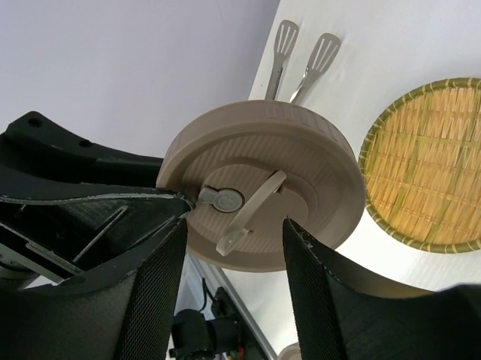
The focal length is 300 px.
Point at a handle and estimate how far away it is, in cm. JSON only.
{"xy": [236, 230], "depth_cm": 16.3}
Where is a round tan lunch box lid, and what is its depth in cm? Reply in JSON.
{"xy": [284, 164], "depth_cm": 14.8}
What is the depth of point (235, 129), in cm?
13.2
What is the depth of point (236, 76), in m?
0.676
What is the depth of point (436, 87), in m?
0.306
